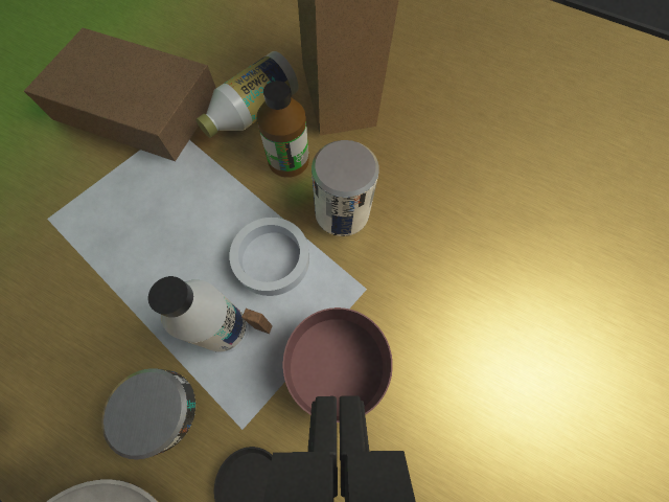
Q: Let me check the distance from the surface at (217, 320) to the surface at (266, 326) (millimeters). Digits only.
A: 87
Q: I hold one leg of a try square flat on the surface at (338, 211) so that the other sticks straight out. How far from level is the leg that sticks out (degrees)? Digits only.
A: 0
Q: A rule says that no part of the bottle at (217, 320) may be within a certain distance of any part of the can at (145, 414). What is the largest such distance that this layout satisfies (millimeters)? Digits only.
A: 40
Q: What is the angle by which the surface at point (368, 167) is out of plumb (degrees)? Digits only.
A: 90
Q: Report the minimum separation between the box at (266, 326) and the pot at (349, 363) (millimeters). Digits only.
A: 33
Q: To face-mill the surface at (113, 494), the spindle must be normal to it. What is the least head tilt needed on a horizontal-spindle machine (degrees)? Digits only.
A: 65
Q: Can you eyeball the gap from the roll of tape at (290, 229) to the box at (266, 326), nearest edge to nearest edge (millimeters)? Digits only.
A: 32
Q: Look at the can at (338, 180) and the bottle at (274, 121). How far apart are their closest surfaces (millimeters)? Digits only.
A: 49
